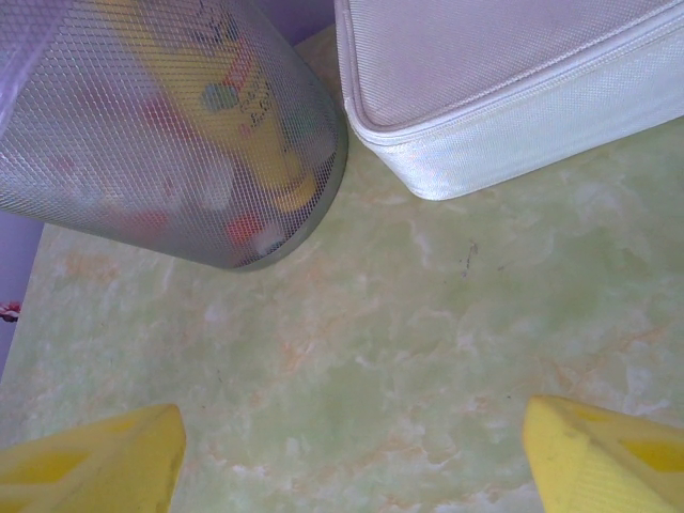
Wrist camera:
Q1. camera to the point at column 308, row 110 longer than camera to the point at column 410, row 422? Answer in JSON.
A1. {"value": true}

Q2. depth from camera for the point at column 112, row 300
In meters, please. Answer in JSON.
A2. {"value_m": 0.530}

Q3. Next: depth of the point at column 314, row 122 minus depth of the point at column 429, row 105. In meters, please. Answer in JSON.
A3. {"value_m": 0.100}

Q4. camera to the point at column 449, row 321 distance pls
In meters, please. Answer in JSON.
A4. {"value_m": 0.285}

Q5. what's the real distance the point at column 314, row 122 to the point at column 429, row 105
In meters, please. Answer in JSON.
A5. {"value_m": 0.125}

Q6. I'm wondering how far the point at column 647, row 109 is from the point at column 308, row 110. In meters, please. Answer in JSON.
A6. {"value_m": 0.222}

